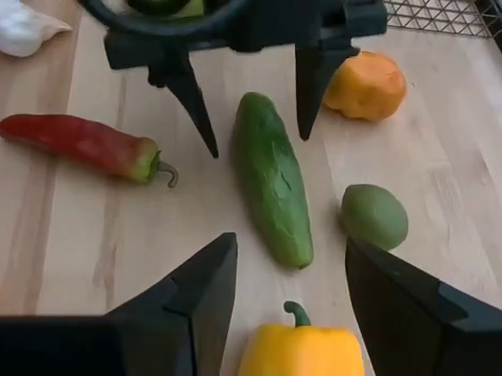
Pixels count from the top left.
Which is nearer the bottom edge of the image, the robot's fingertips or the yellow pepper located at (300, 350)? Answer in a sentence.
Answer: The yellow pepper located at (300, 350) is nearer the bottom of the image than the robot's fingertips.
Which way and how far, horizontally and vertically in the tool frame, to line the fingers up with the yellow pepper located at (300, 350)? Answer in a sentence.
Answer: Move the gripper 0.9 cm to the right and 9.0 cm down.
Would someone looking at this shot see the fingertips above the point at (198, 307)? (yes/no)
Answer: Yes.
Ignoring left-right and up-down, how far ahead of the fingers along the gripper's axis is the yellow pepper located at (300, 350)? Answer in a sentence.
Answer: The remaining forward travel before the fingers are even with the yellow pepper located at (300, 350) is 4.6 cm.
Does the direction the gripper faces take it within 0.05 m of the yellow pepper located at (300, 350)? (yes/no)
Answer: no
